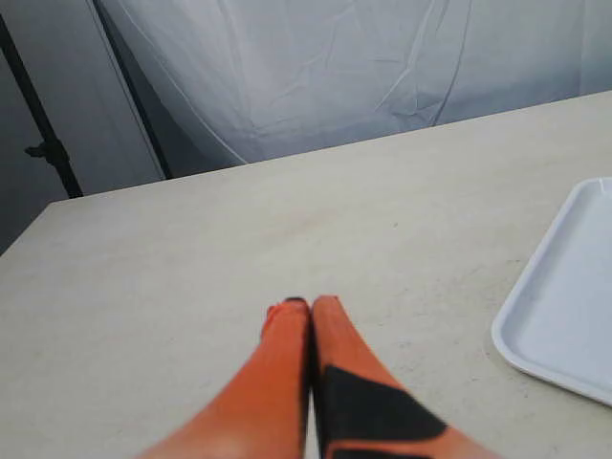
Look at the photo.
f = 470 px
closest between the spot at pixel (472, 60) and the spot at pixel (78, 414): the spot at pixel (78, 414)
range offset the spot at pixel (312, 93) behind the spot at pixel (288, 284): 0.307 metres
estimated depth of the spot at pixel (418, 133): 0.704 metres
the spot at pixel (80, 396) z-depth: 0.382 metres
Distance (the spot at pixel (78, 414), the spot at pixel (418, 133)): 0.553 metres
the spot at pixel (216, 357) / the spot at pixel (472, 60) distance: 0.594 metres
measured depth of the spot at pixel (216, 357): 0.390 metres
